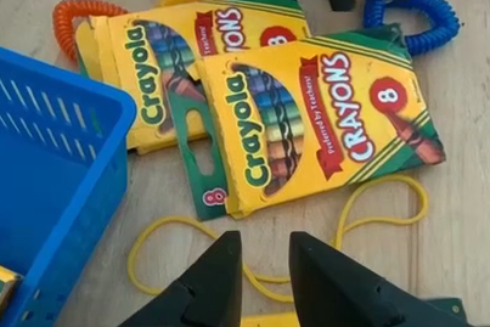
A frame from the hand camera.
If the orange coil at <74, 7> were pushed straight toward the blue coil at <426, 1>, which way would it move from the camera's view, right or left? Right.
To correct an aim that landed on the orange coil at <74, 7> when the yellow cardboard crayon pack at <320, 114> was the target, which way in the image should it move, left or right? Right.
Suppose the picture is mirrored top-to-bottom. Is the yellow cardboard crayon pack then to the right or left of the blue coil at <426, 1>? Left.
